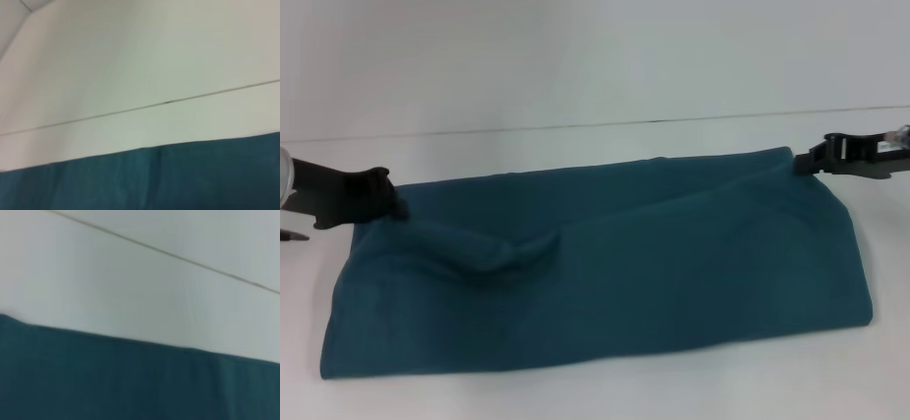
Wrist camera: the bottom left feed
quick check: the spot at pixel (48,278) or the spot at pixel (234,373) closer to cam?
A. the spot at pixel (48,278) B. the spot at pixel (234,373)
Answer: A.
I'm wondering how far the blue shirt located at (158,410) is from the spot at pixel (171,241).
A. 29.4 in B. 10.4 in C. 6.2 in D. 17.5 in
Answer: C.
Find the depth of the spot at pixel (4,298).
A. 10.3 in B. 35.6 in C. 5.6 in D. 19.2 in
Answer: A.
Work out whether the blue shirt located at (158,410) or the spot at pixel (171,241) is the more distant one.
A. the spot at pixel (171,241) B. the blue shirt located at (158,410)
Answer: A.
